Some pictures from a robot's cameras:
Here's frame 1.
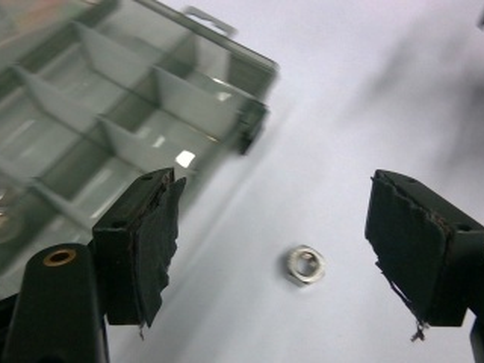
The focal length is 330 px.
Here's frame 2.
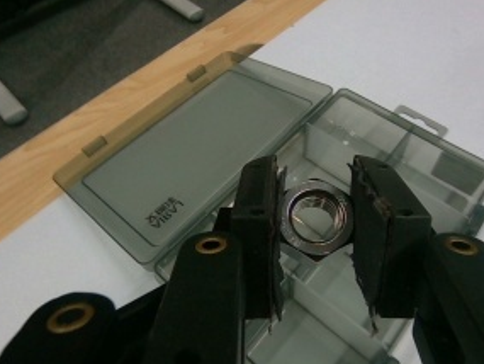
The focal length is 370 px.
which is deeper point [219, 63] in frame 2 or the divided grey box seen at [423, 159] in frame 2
Point [219, 63] in frame 2
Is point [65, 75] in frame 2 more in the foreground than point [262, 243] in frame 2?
Nope
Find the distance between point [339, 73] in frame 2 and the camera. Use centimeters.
35.4 centimetres
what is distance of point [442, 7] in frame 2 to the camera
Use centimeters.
39.8 centimetres
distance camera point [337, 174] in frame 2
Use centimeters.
28.5 centimetres
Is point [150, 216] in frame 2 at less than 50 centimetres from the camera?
Yep
